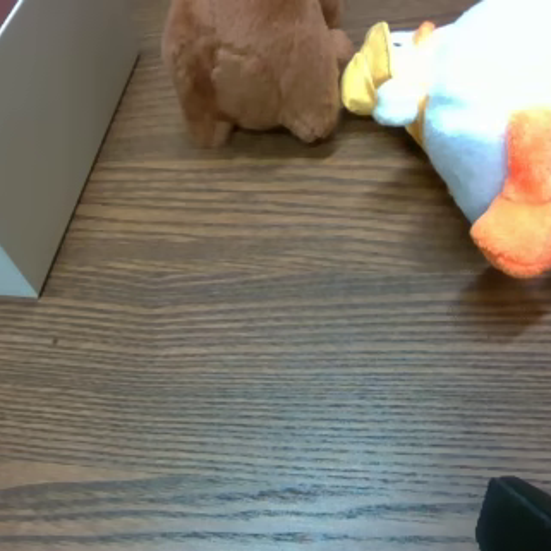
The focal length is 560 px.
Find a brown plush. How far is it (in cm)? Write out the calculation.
Position in the image: (254, 62)
Edge pixels: (170, 73), (340, 73)
Apparent size = 340 - 170 = 170 px
Real size ≈ 8.0 cm
Distance from the camera = focal length * real size / apparent size = 560 * 8.0 / 170 = 26.4 cm
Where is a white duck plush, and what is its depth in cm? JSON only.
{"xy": [522, 103], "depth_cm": 18.6}
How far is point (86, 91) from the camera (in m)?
0.29
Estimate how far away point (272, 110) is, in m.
0.27
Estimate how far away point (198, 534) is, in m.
0.19
